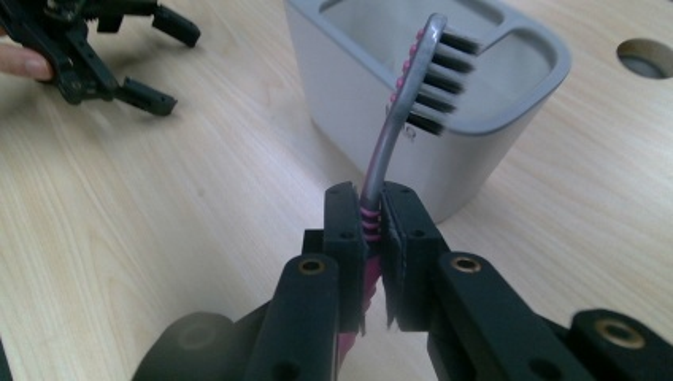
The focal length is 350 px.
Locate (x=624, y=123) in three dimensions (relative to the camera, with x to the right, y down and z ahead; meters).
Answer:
(0.225, -0.052, 0.267)

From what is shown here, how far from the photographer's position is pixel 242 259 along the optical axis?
0.23 meters

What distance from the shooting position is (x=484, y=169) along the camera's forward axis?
7.23 inches

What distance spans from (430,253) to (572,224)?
0.21 metres

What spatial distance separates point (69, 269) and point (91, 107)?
5.98 inches

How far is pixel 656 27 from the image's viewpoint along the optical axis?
313mm

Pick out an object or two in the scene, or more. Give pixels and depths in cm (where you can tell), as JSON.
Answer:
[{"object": "pink-and-grey plastic toothbrush", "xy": [397, 111], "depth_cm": 9.4}, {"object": "pale grey rounded plastic holder", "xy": [476, 119]}]

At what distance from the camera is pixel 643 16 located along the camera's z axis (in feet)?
1.05

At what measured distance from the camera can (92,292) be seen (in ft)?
0.75

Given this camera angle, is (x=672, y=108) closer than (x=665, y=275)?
No

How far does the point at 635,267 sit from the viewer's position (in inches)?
8.57

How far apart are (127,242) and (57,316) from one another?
2.34 inches

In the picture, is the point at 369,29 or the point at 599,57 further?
the point at 599,57

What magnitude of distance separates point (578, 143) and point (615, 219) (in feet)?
0.21

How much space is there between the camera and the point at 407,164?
184 mm

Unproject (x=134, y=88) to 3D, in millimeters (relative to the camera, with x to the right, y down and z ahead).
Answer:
(-156, -79, 265)

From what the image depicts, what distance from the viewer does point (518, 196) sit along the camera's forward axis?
0.24 metres

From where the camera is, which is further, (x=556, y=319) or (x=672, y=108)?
(x=672, y=108)
